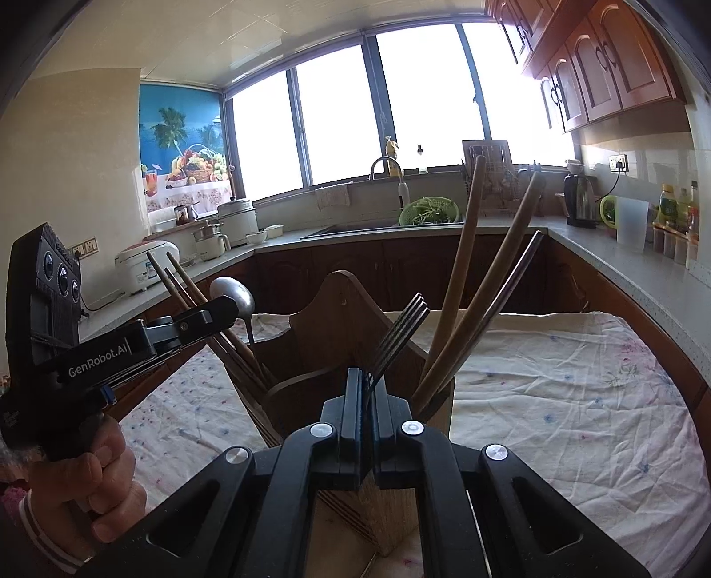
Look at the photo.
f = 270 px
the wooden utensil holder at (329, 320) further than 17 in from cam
No.

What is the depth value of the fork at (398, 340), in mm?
117 mm.

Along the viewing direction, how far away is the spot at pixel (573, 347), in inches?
12.0 in.

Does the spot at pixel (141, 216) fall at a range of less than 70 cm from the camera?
No.

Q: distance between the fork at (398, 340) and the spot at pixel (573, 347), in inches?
13.8 in.

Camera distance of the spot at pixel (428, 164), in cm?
157.0 cm.

